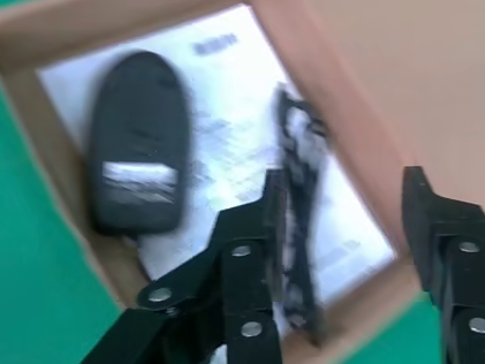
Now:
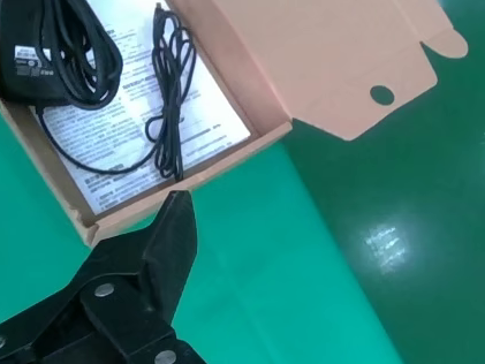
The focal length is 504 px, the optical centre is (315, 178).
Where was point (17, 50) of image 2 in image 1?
[110, 168]
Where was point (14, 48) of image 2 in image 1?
[105, 166]
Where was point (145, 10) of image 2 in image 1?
[264, 93]
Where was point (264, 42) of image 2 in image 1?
[421, 138]
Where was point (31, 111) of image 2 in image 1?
[126, 241]
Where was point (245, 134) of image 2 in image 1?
[388, 254]
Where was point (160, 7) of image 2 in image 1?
[283, 89]
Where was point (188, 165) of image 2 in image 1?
[318, 303]
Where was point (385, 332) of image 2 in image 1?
out of view
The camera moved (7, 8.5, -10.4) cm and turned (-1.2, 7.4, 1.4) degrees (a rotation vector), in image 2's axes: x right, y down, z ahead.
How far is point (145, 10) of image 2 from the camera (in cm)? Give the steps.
Match in image 1: (264, 93)
Lens distortion: small
Corrected for the turn = (264, 93) rotated by (1.2, -7.4, -1.4) degrees = (194, 82)
Shift in y = 82 − 10 = 72 px
Pixels from centre = 82 − 178 = -96 px
Depth = (focal length × move down − pixels from centre × move ahead) ÷ shift = (504 × 8.5 − (-96) × (-10.4)) ÷ 72 = (4284 − 998.4) ÷ 72 = 3285.6 ÷ 72 = 45.6 cm
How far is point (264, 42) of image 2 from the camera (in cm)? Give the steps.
Match in image 1: (421, 138)
Lens distortion: small
Corrected for the turn = (421, 138) rotated by (1.2, -7.4, -1.4) degrees = (353, 126)
Shift in x = 353 − 264 = 89 px
Pixels from centre = 353 − 315 = 38 px
Depth = (focal length × move right − pixels from centre × move ahead) ÷ shift = (504 × 7 − 38 × (-10.4)) ÷ 89 = (3528 − (-395.2)) ÷ 89 = 3923.2 ÷ 89 = 44.1 cm
